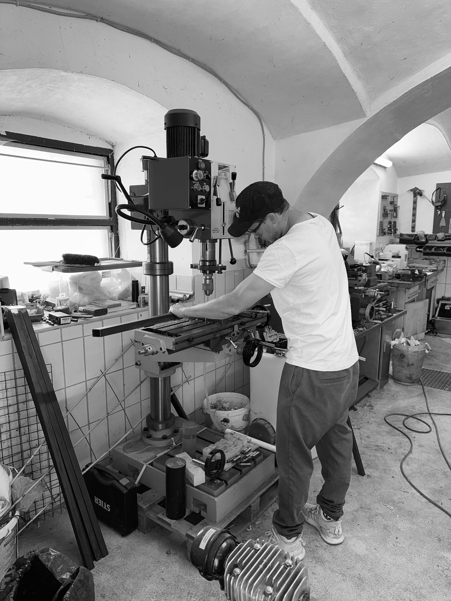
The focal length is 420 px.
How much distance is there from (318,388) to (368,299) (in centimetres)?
157

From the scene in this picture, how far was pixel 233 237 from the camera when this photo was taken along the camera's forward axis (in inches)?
78.4

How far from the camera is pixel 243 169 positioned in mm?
2748

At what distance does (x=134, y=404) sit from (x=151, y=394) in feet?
0.90

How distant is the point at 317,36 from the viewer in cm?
212

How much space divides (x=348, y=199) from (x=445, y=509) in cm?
407

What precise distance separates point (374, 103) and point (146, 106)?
4.44ft

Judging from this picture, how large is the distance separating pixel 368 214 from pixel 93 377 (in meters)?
4.19

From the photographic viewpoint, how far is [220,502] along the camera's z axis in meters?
1.73

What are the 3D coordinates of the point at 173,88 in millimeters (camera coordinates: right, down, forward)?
(-280, -1147, 2250)

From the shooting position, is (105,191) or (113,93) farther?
(105,191)

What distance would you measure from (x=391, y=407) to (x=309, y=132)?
6.85 feet

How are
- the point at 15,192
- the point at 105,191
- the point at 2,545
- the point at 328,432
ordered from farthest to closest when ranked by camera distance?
the point at 105,191
the point at 15,192
the point at 328,432
the point at 2,545

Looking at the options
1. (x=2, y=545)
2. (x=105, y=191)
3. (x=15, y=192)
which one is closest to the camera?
(x=2, y=545)

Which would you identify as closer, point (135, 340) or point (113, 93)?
point (135, 340)

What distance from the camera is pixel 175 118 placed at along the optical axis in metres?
1.69

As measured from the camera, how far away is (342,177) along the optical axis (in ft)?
9.75

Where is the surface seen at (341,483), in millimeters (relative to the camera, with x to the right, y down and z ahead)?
(506, 799, 1817)

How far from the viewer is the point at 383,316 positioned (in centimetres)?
328

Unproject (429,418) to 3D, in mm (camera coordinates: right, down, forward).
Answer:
(1447, 839, 2949)

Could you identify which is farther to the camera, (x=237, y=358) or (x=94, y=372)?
(x=237, y=358)

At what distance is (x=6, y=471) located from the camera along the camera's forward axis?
5.20 ft

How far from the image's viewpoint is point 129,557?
5.66 feet
